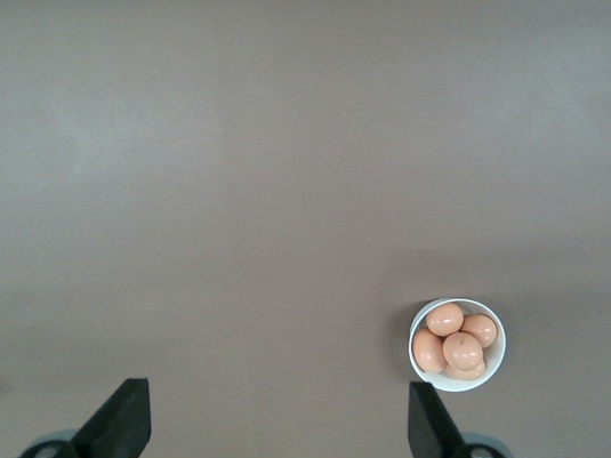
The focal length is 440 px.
Find the bowl and give the pixel.

[493, 369]

In this image, is the spot at [327, 185] over 40 inches away from the camera?

no

what's the real distance the spot at [280, 258] to the spot at [153, 372]

9.1 inches

